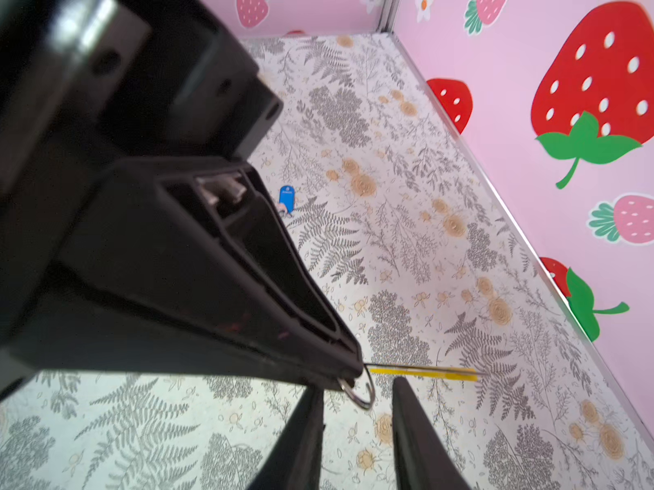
**Question:** From the tips of the fingers, how far is it to the blue-tagged key in cm? Round it.
**Answer:** about 38 centimeters

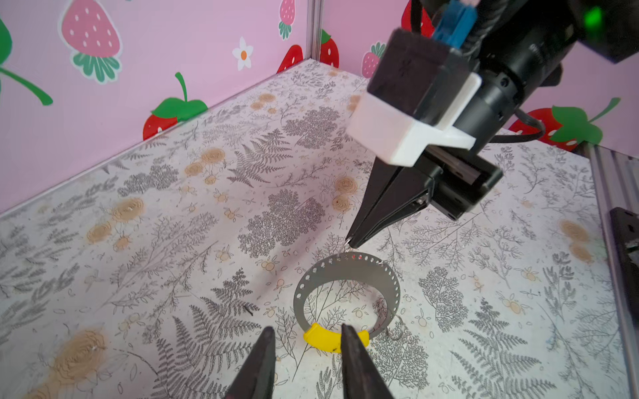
**Question:** From the tips of the fingers, how far is it to the yellow segment in cm? Round it.
**Answer:** about 15 centimeters

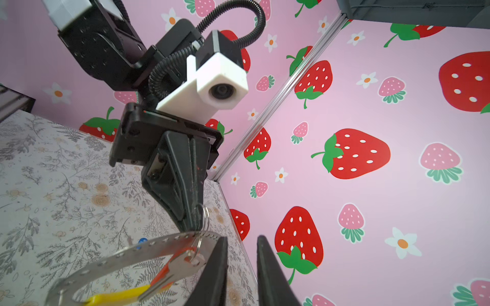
**Question:** From the tips of the fingers, how far is it to the silver key located at x=182, y=267 in cm? Round it.
**Answer:** about 6 centimeters

